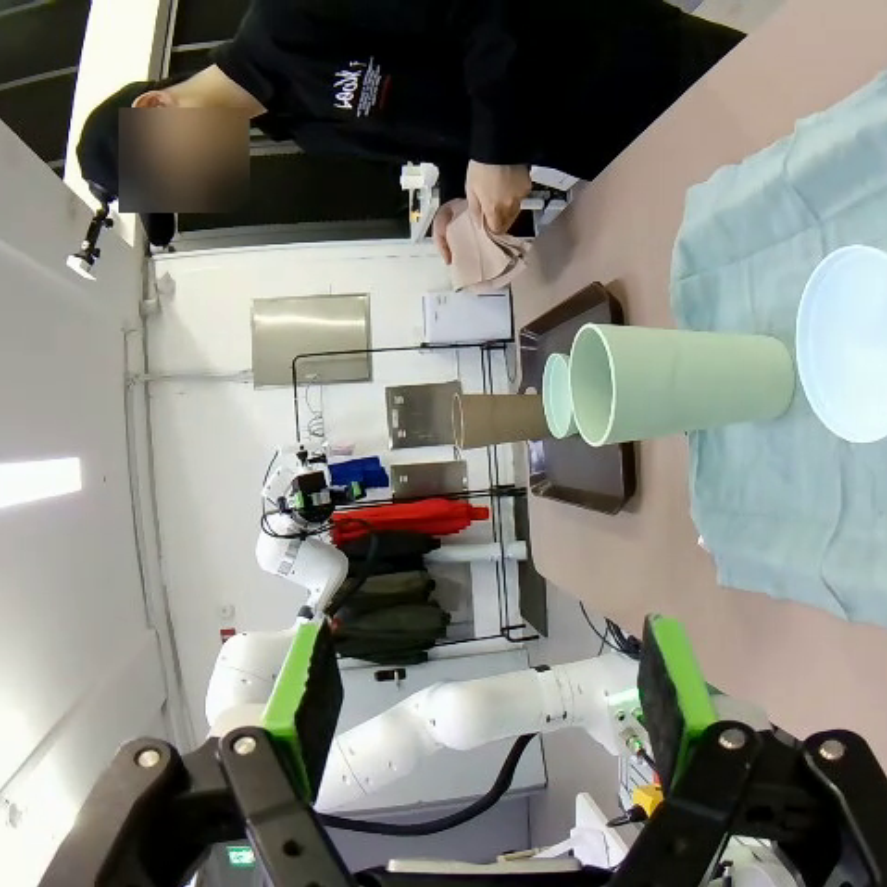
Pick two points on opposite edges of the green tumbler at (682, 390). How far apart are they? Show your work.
Real size: about 7.1 cm
Edge pixels: (682, 330), (682, 432)
Size in pixels = 432 - 330 = 102 px
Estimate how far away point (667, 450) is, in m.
0.706
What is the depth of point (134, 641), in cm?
343.1
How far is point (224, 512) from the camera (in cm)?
423.8
